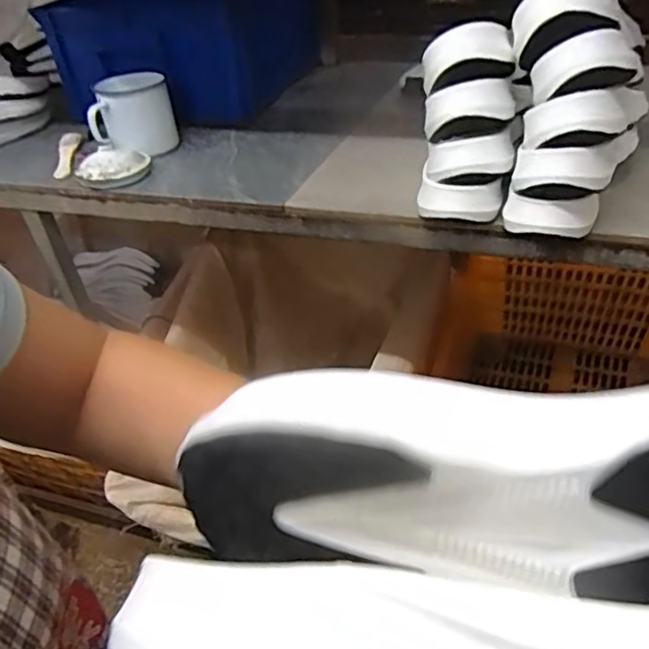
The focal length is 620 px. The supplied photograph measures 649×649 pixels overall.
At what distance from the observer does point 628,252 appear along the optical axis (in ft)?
2.123

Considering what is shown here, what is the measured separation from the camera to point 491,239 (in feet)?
2.271

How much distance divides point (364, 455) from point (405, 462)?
14mm

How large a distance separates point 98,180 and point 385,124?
1.399 feet

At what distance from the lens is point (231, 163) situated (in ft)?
2.997

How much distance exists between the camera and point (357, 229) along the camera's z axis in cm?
75.1

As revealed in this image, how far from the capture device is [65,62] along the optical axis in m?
1.042

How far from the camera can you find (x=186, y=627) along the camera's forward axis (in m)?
0.189

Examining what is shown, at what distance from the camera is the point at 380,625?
0.181 meters

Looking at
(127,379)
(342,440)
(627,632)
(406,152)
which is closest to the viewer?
(627,632)

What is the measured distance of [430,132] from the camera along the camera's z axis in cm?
66.5

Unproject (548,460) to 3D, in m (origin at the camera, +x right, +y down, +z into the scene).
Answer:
(0.076, 0.046, 0.206)

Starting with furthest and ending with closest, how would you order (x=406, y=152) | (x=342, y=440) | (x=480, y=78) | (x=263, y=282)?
(x=263, y=282), (x=406, y=152), (x=480, y=78), (x=342, y=440)

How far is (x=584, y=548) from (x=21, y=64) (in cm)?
136.2

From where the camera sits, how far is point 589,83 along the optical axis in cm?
56.6

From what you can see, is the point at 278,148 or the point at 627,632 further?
the point at 278,148

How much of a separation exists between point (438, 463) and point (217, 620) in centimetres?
8.9

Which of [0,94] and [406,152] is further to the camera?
[0,94]

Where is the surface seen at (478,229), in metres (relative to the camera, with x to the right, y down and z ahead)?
(0.172, -0.102, 0.699)

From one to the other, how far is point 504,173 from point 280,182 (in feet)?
1.021

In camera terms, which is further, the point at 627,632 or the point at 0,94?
the point at 0,94

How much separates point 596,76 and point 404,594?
527 millimetres

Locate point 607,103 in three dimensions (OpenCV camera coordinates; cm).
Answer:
(25.3, -19.5, 57.2)
